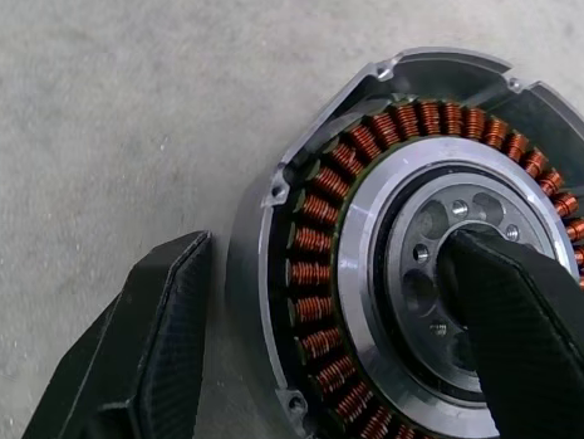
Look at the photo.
How far is the housing at 427,293 away from the spot at 173,69?
Options: 0.045 metres | 0.071 metres

0.071 metres

How far is the spot at 325,349 away from the spot at 190,188?
Options: 0.043 metres | 0.061 metres

0.043 metres

How far is the spot at 470,97 away from the spot at 92,429?
Options: 0.016 metres | 0.030 metres | 0.109 metres | 0.057 metres

0.109 metres

How far is the spot at 420,218 away from the spot at 190,25?
Options: 0.067 metres | 0.098 metres | 0.045 metres

0.067 metres

What's the camera's distance to the spot at 470,97?
Options: 0.077 metres | 0.199 metres | 0.319 metres | 0.124 metres

0.124 metres

what depth is the housing at 427,293 at
Options: 0.047 metres | 0.022 metres | 0.099 metres

0.099 metres

i need the depth for the spot at 190,25
Options: 0.056 metres | 0.112 metres

0.112 metres

